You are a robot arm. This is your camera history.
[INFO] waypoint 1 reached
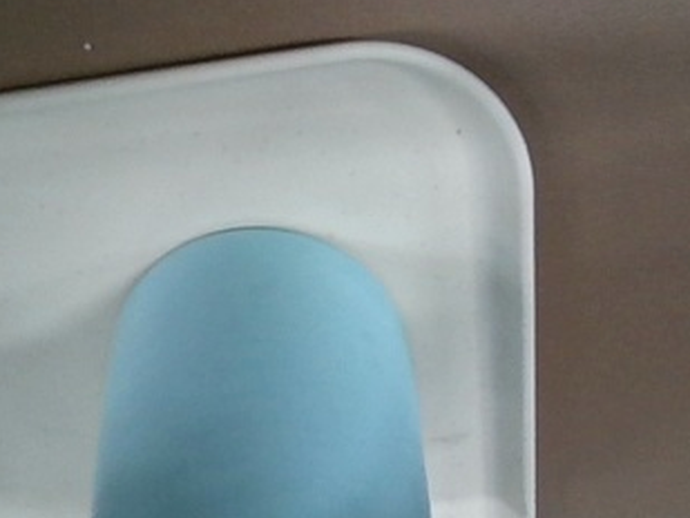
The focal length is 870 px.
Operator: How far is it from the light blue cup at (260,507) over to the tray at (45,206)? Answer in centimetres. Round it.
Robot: 8 cm
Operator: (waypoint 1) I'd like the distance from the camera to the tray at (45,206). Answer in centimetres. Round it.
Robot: 18 cm
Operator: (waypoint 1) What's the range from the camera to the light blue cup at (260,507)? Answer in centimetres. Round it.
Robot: 13 cm
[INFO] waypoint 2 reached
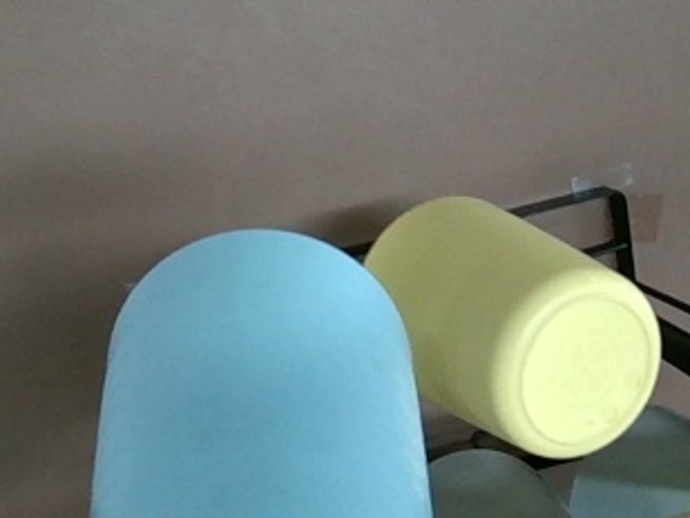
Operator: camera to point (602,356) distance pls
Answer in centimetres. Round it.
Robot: 25 cm
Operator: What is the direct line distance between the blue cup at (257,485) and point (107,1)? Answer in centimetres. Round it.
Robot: 27 cm
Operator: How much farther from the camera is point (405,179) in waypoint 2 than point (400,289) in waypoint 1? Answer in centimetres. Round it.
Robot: 20 cm
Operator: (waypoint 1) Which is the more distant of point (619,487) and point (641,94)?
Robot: point (619,487)
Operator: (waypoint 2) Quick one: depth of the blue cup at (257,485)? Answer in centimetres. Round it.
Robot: 13 cm
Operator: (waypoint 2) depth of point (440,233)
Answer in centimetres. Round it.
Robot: 29 cm
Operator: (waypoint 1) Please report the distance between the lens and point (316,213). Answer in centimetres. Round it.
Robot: 18 cm
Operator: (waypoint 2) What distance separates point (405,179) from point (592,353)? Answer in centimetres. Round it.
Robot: 17 cm
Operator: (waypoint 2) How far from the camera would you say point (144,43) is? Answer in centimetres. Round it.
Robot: 36 cm
